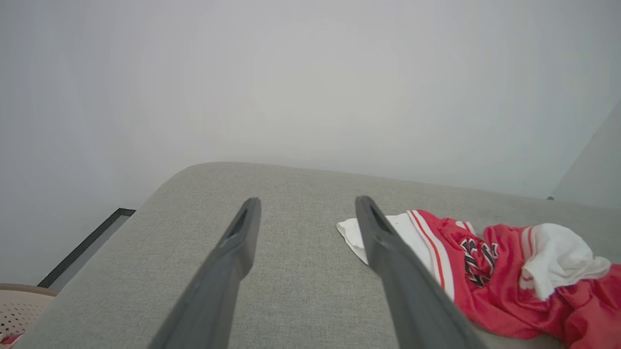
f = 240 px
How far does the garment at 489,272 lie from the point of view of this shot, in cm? 25.1 cm.
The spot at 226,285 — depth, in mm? 68 mm.
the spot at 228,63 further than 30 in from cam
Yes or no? No.
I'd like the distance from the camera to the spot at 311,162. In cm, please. 64.1 cm.
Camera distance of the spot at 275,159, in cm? 64.3 cm.
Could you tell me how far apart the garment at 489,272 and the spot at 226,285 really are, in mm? 298 mm.
